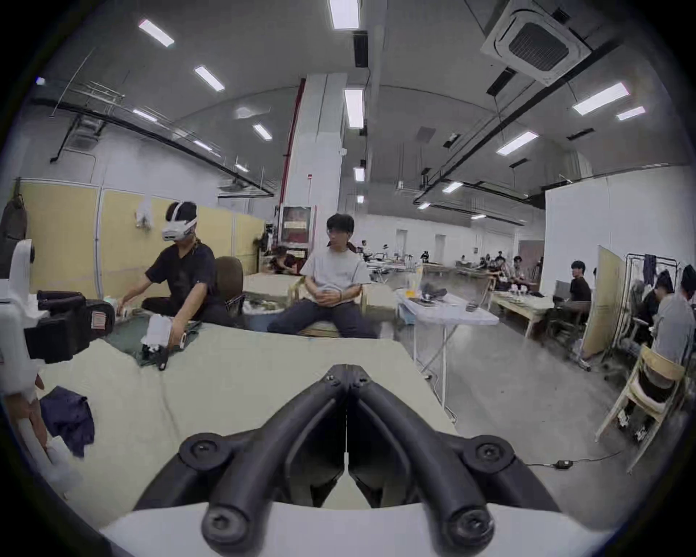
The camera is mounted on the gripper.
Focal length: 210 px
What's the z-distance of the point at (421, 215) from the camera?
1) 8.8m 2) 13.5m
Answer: 1
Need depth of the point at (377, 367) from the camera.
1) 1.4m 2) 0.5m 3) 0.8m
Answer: 3
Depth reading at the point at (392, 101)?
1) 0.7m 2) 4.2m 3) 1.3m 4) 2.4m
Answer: 2
